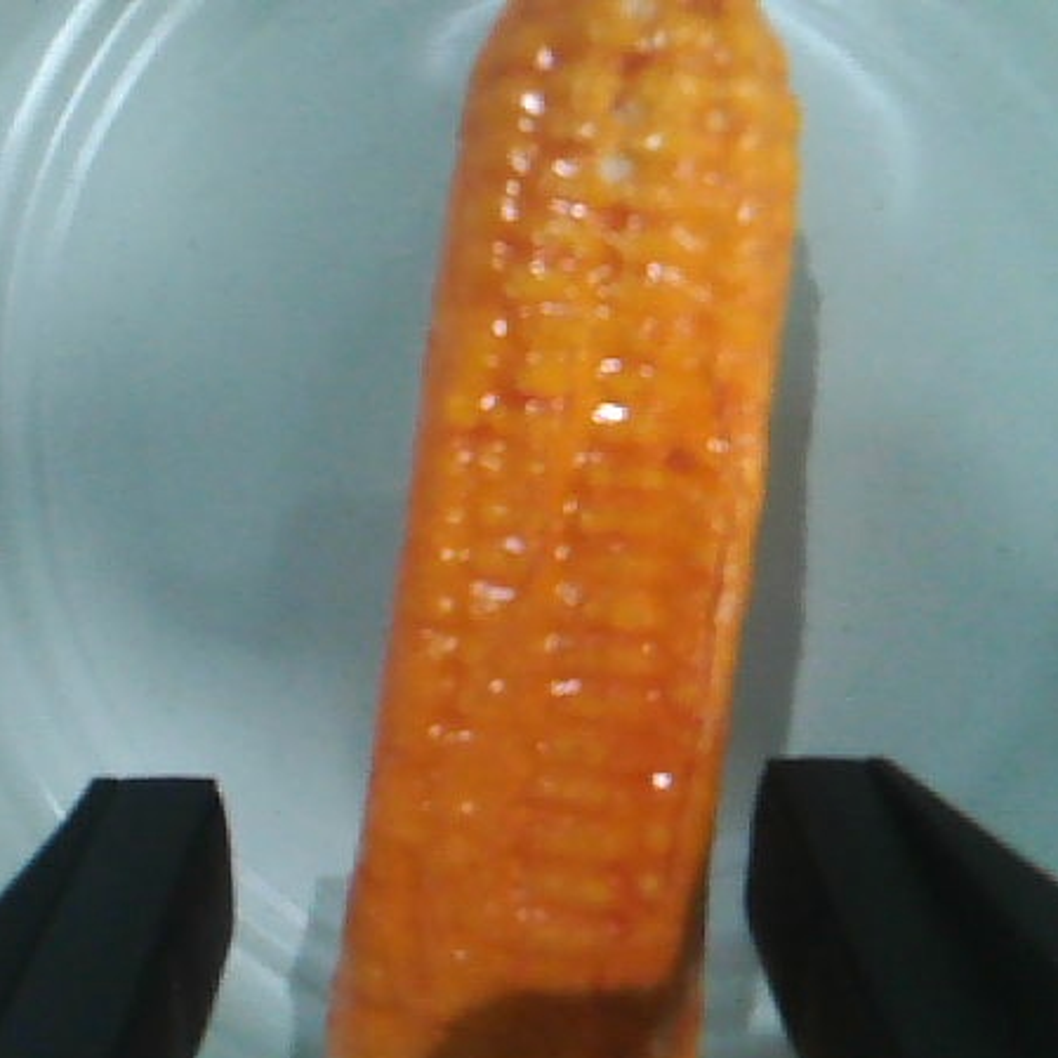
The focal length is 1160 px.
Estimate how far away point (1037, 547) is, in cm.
13.7
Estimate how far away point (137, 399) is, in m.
0.17
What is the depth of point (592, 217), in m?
0.11
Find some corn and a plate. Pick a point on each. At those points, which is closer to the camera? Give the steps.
Corn: at (519, 983), depth ≈ 11.6 cm
Plate: at (126, 269), depth ≈ 16.2 cm
Compare the depths: 11.6 < 16.2
Answer: corn
